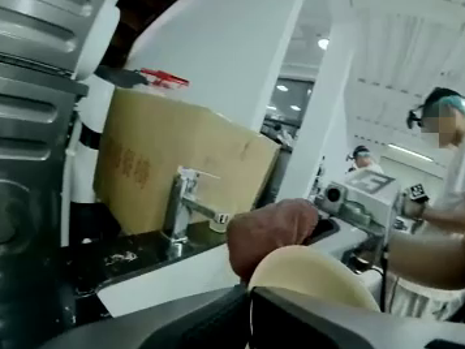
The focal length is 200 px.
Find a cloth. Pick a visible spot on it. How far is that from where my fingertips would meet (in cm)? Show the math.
Where the fingertips would meet: pixel (259, 284), depth ≈ 11.0 cm
Cloth: pixel (266, 229), depth ≈ 15.7 cm
Ahead = object depth − fingertip depth = 15.7 − 11.0 = 4.7 cm
Right of the fingertips ≈ 0.8 cm
Down from the fingertips ≈ -2.5 cm
Straight-line distance = √(ahead² + right² + down²) = √(4.7² + 0.8² + (-2.5)²) = 5.4 cm
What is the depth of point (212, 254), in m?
0.46
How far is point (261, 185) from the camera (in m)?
0.95
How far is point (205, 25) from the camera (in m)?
1.20
